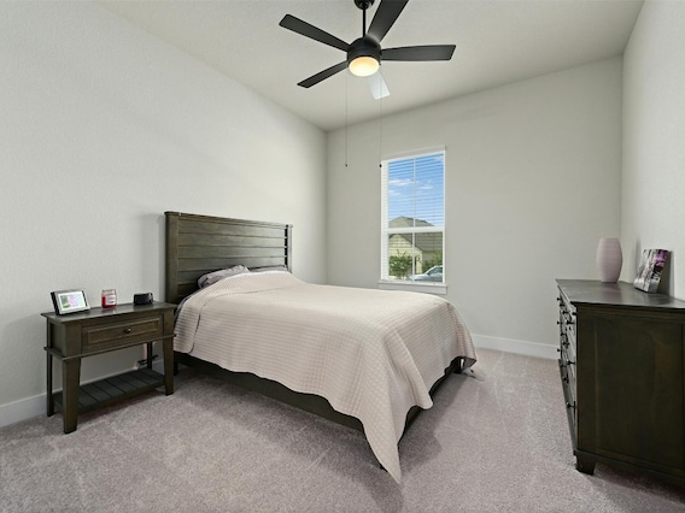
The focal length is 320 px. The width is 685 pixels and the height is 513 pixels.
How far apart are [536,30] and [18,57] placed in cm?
382

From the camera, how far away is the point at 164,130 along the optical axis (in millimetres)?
2823

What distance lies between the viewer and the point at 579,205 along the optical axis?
326 cm

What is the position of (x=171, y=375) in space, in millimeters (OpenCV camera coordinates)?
(-1316, 913, 2414)

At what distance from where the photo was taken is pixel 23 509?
1.31m

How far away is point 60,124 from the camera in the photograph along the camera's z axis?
7.26 ft

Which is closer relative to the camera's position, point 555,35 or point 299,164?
point 555,35

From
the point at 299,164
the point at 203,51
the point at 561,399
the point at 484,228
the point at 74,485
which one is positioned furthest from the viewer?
the point at 299,164

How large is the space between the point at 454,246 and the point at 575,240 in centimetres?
118

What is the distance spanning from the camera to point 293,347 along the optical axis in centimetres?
201

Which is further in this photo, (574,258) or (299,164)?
(299,164)

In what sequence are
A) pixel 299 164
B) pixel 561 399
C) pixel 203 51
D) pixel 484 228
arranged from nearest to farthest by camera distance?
pixel 561 399 < pixel 203 51 < pixel 484 228 < pixel 299 164

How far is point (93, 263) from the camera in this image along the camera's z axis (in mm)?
2381

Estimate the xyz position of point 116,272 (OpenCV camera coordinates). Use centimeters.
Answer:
(-183, 13, 252)

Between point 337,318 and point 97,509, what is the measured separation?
137 centimetres

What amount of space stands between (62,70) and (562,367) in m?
4.40

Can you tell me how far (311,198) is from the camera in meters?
4.67

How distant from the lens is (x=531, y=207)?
137 inches

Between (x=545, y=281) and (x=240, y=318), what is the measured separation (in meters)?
3.08

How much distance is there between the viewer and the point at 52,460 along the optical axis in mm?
1627

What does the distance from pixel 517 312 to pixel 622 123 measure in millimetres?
2039

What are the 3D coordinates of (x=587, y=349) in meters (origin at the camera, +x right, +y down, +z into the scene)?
(1.19, 0.46, 1.60)

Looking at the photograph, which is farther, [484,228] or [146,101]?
[484,228]
